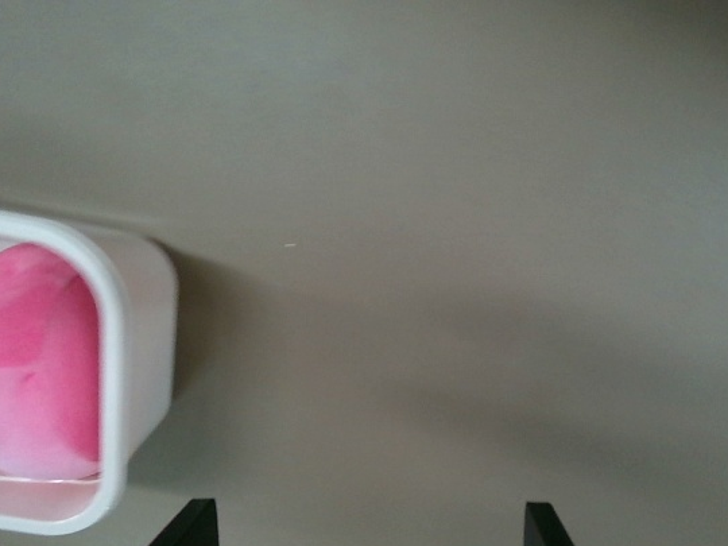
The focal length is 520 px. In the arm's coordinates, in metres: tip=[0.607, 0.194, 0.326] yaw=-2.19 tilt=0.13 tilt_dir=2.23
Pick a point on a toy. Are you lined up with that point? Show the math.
Toy: at (30, 366)
Spot straight below the gripper: (409, 305)
Offset right in the image ≈ -0.277 m
Offset up in the image ≈ -0.019 m
Image right, in the arm's axes = (cos(yaw), sin(yaw)) = (cos(-2.19), sin(-2.19)) = (-0.580, -0.814)
Image up, in the arm's axes = (-sin(yaw), cos(yaw)) = (0.814, -0.580)
Move = offset right × image right + offset up × image up = -0.277 × (-0.580, -0.814) + (-0.019) × (0.814, -0.580) = (0.145, 0.236) m
New position = tip + move = (0.607, 0.194) + (0.145, 0.236) = (0.752, 0.430) m
Length of the move = √(0.145² + 0.236²) = 0.277 m
Lined up (within 0.02 m)? 0.277 ≥ 0.02, so no
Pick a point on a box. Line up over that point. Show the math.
Box: at (136, 336)
Spot straight below the gripper: (409, 305)
Offset right in the image ≈ -0.198 m
Offset up in the image ≈ 0.001 m
Image right, in the arm's axes = (cos(yaw), sin(yaw)) = (cos(-2.19), sin(-2.19)) = (-0.580, -0.814)
Image up, in the arm's axes = (-sin(yaw), cos(yaw)) = (0.814, -0.580)
Move = offset right × image right + offset up × image up = -0.198 × (-0.580, -0.814) + 0.001 × (0.814, -0.580) = (0.116, 0.161) m
New position = tip + move = (0.607, 0.194) + (0.116, 0.161) = (0.723, 0.355) m
Length of the move = √(0.116² + 0.161²) = 0.198 m
Lined up already (within 0.02 m)? 0.198 ≥ 0.02, so no
